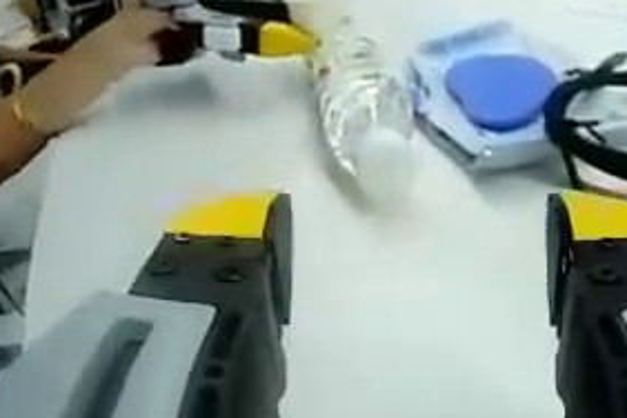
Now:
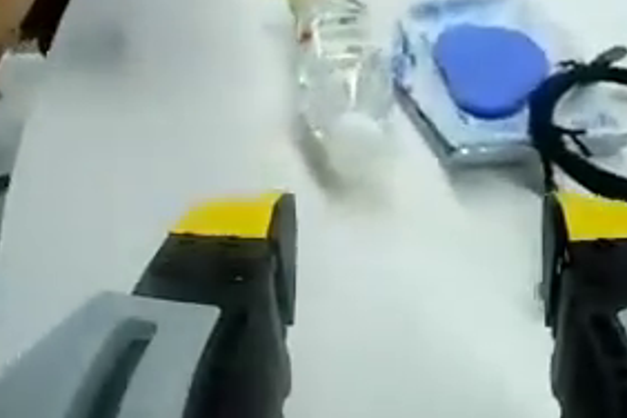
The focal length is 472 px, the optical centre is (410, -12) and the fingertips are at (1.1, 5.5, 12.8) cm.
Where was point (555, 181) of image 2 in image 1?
[577, 172]
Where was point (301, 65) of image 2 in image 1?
[321, 96]
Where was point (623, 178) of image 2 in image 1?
out of view
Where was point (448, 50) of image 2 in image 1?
[458, 78]
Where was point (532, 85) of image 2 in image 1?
[543, 97]
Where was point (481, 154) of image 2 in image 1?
[503, 156]
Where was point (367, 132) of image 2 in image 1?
[391, 146]
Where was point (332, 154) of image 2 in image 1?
[358, 173]
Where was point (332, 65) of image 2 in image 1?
[351, 91]
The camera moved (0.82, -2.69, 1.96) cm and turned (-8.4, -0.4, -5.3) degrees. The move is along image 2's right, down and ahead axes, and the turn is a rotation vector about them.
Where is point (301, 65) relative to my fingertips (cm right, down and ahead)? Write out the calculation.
Same point in image 1: (321, 96)
Lens distortion: small
Corrected for the turn = (321, 96) rotated by (8.4, 0.4, 5.3) degrees = (320, 17)
Disparity in y = 17 − 65 = -48 px
Pixels from centre = 17 − (-12) = 29 px
Depth = (focal length × move down − pixels from centre × move ahead) / disparity = (472 × (-2.69) − 29 × 1.96) / (-48) = (-1269.68 − 56.84) / (-48) = -1326.52 / (-48) = 27.6 cm
Right of the camera ≈ -6.6 cm
Down from the camera ≈ 4.6 cm
From the fingertips = (right, down, depth) − fingertips = (-6.6, 4.6, 27.6) − (1.1, 5.5, 12.8) = (-7.7, -0.9, 14.8) cm
If I closed now, would that point be between the fingertips? no
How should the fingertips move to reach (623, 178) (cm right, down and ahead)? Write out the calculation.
Same point in image 1: out of view, so can't triangulate
Depth by eye ≈ 19.5 cm
Right of the camera ≈ 10.1 cm
Down from the camera ≈ 9.1 cm
From the fingertips = (right, down, depth) − fingertips = (10.1, 9.1, 19.5) − (1.1, 5.5, 12.8) = (9.0, 3.6, 6.7) cm
If I closed now, would that point be between the fingertips? no
